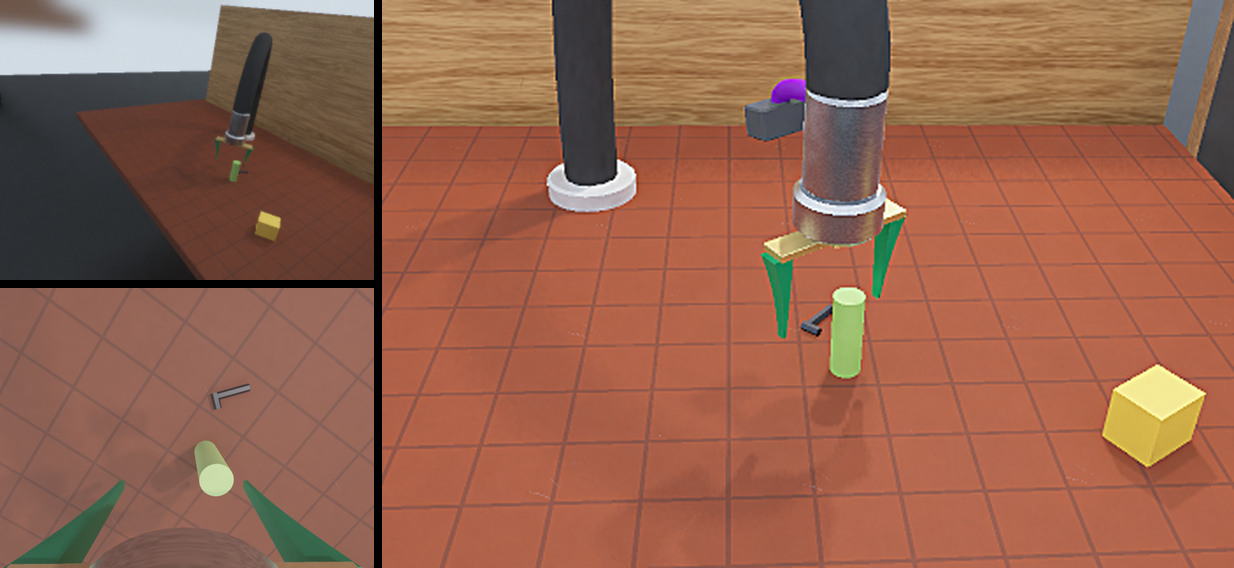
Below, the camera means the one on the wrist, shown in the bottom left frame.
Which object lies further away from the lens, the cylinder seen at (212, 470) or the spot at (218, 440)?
spot at (218, 440)
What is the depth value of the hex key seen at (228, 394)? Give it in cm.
17.8
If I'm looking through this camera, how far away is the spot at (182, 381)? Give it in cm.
18.2
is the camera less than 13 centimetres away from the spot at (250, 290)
no
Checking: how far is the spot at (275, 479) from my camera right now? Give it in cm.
20.1
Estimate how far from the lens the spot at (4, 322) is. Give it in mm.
172
